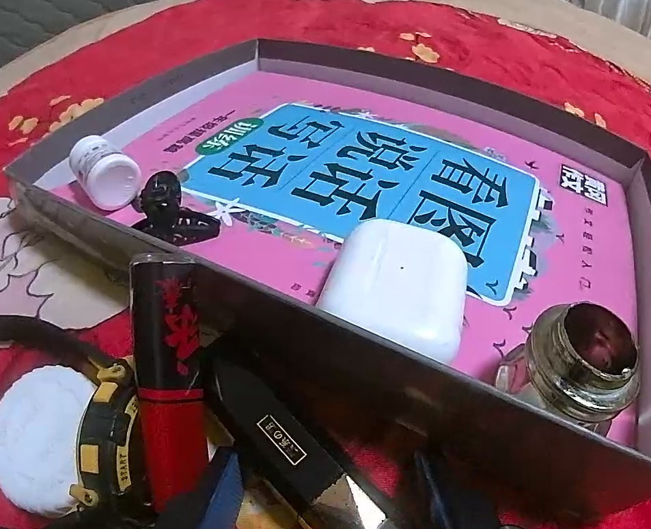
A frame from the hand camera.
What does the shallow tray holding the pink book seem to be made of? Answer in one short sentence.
It seems to be made of cardboard.
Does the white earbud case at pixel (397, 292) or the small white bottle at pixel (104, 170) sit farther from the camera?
small white bottle
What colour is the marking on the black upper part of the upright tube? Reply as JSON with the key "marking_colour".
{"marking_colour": "red"}
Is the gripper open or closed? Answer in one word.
Open
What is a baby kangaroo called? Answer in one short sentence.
A baby kangaroo is called a joey.
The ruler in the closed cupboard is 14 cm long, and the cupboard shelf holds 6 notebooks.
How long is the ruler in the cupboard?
14 cm
